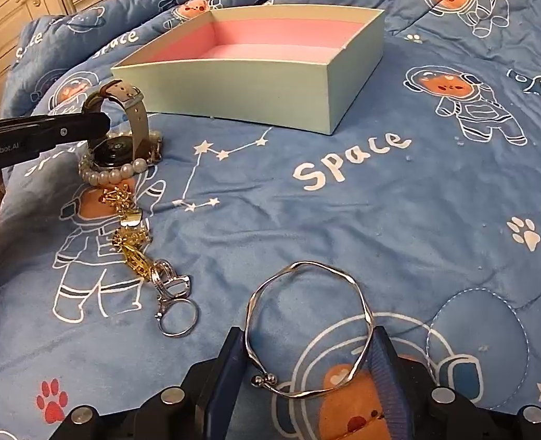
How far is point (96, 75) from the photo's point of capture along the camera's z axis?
328 millimetres

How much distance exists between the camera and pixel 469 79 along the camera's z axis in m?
0.220

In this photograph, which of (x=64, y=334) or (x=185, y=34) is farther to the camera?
(x=185, y=34)

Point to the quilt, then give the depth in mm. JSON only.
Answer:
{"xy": [488, 226], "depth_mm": 131}

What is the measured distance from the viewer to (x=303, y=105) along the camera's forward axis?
183mm

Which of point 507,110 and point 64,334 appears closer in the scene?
point 64,334

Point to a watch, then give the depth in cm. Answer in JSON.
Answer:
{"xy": [135, 107], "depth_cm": 18.6}

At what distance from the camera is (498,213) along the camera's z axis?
13.4 centimetres

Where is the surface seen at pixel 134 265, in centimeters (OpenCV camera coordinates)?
(-7.0, 2.2, 15.1)

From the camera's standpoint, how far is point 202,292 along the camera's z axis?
0.137m

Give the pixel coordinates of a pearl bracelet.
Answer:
[119, 172]

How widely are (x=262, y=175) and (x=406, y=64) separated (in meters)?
0.182

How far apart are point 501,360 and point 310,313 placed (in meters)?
0.083

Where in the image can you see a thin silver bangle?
(306, 269)

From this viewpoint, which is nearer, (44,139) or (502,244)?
(502,244)

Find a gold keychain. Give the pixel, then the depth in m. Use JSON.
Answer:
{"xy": [135, 248], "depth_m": 0.158}

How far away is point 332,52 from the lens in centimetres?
27.8

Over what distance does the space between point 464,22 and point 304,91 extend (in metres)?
0.246

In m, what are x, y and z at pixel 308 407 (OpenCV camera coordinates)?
(0.012, 0.067, 0.100)

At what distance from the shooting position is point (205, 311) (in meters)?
0.130

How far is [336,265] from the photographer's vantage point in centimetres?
13.4

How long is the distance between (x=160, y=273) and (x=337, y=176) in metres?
0.103
